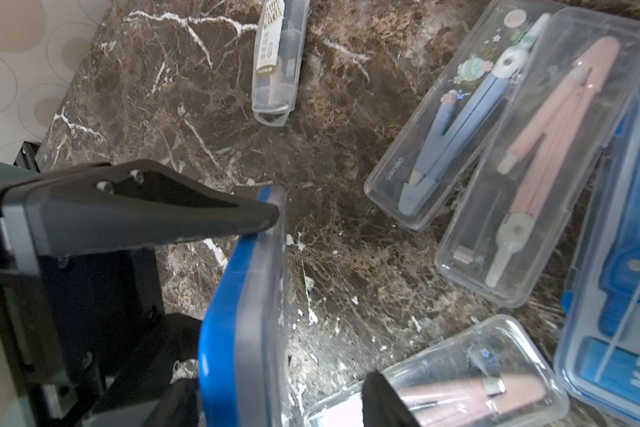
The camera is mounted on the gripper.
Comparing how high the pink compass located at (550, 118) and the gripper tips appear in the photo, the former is higher.
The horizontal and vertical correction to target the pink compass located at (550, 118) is 5.5 inches to the right and 1.8 inches up.
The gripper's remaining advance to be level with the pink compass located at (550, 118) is 4.4 inches.
